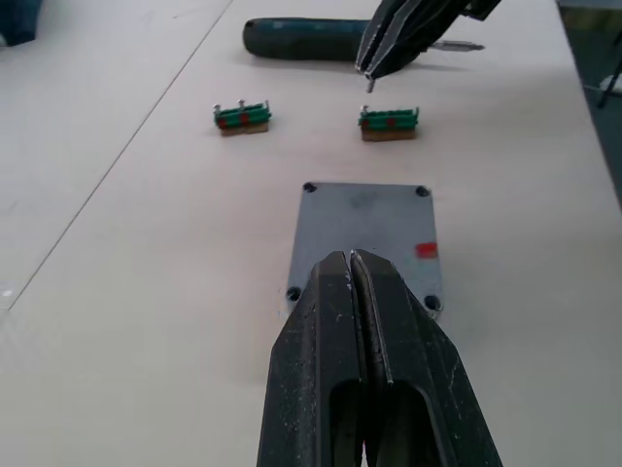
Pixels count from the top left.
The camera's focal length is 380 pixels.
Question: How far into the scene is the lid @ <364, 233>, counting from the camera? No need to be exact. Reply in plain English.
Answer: Roughly 193 millimeters from the viewpoint.

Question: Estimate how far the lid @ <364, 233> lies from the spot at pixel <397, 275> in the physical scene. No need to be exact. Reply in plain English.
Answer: Around 118 millimeters, point to point.

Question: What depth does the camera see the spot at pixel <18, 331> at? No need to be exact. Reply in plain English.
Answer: Close to 232 millimeters.

